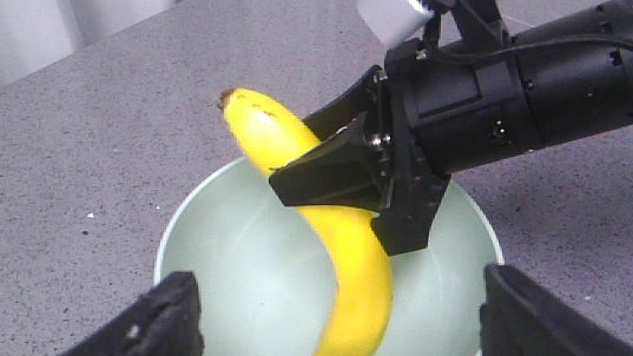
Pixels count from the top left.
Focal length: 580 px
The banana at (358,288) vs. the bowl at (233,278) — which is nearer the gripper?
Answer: the banana
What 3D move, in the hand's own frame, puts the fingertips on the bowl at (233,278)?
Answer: 2.6 inches left, 4.9 inches down, 9.1 inches forward
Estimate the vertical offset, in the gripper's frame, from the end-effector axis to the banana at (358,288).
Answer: 3.8 inches down
